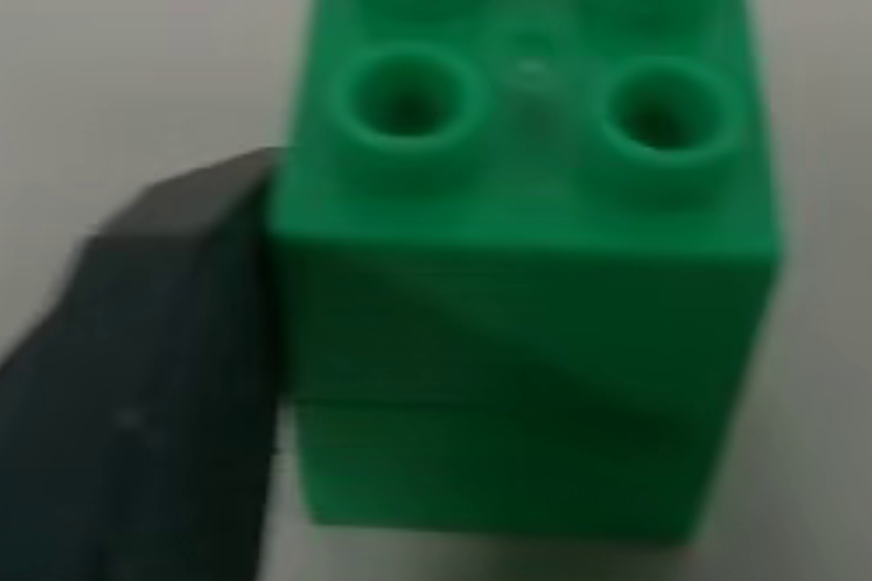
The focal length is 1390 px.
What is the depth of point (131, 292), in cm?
7.2
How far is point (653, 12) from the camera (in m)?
0.09
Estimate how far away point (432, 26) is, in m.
0.10
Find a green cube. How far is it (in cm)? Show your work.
Pixel: (530, 211)
Edge pixels: (271, 200), (778, 231)
Apparent size = √((778 - 271)² + (231 - 200)²) = 508 px
True size ≈ 3.1 cm
Distance = focal length × true size / apparent size = 1390 × 3.1 / 508 = 8.5 cm
